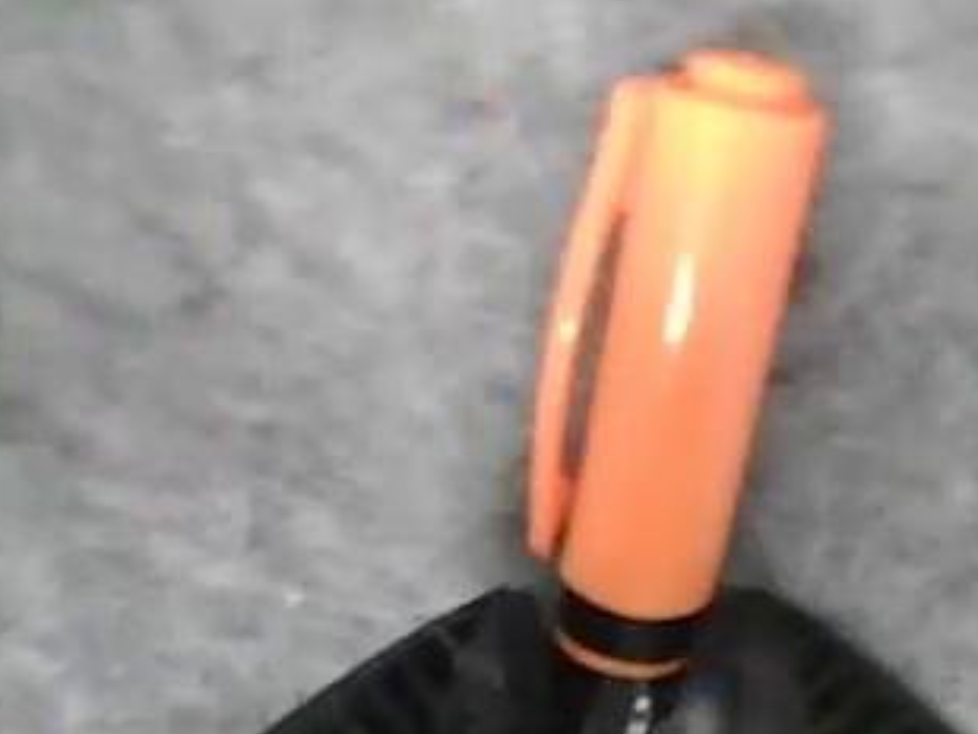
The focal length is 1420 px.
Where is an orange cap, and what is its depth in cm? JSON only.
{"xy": [710, 150], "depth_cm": 11.5}
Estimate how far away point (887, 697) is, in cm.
11.5
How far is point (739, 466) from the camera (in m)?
0.129
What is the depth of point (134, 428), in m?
0.131
